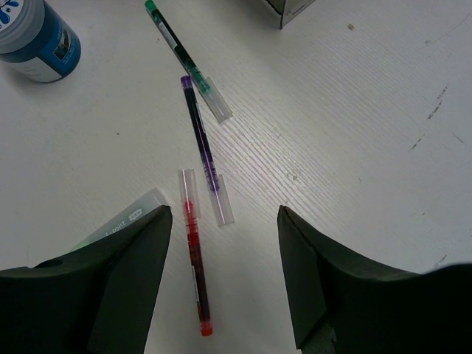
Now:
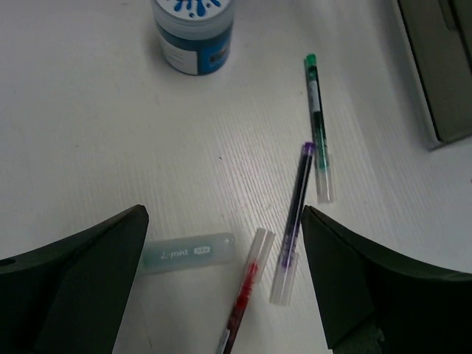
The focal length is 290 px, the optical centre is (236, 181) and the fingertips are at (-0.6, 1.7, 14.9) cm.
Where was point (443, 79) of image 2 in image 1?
out of view
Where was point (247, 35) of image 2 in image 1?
[88, 16]
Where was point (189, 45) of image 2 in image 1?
[23, 54]
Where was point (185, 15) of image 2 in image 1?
out of view
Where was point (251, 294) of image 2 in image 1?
[198, 228]
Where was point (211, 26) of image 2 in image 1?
[23, 26]
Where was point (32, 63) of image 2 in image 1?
out of view
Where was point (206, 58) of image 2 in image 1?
[53, 57]
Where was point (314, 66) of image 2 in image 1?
[155, 9]
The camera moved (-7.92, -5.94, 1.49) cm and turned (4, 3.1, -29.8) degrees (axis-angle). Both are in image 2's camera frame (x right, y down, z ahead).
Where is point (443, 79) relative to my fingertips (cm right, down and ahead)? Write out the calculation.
In image 1: out of view, so can't triangulate
Depth ≈ 25.9 cm
Right of the camera ≈ 18.8 cm
Down from the camera ≈ -9.3 cm
From the fingertips = (right, down, depth) - fingertips = (18.8, -9.3, 25.9) - (-0.6, 1.7, 14.9) = (19.4, -11.0, 11.0) cm
Between the fingers? no
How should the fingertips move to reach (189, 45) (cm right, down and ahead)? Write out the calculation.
In image 1: (23, 54)
Lens distortion: small
With the camera's turn undone = (23, 54) rotated by (-4, -3.1, 29.8) degrees = (95, -18)
Shift in x = 95 - 189 = -94 px
Pixels from centre = 95 - 236 = -141 px
Depth = (focal length * move right - pixels from centre * move ahead) / shift = (290 * (-7.92) - (-141) * 1.49) / (-94) = (-2296.8 - (-210.09)) / (-94) = -2086.71 / (-94) = 22.2 cm
Right of the camera = (x - centre x) * depth / focal length = (189 - 236) * 22.2 / 290 = -3.6 cm
Down from the camera = (y - centre y) * depth / focal length = (45 - 181) * 22.2 / 290 = -10.4 cm
From the fingertips = (right, down, depth) - fingertips = (-3.6, -10.4, 22.2) - (-0.6, 1.7, 14.9) = (-3.0, -12.1, 7.3) cm
Between the fingers? no
